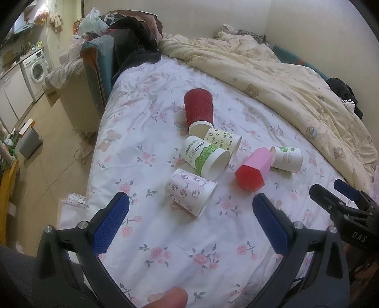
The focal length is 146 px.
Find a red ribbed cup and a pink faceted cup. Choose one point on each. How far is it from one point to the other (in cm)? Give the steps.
Red ribbed cup: pixel (198, 106), depth ≈ 36.0 cm
Pink faceted cup: pixel (253, 168), depth ≈ 25.9 cm
Offset in the image plane ≈ 17.8 cm
Depth offset = 36.0 − 25.9 = 10.1 cm
Straight-line distance = √(offset in the image plane² + depth offset²) = √(17.8² + 10.1²) = 20.5 cm
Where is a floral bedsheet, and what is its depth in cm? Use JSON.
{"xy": [165, 237], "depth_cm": 21.2}
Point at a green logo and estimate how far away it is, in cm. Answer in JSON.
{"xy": [284, 149], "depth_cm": 31.3}
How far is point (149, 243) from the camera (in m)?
0.198
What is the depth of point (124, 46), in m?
0.527
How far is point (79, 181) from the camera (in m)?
0.720
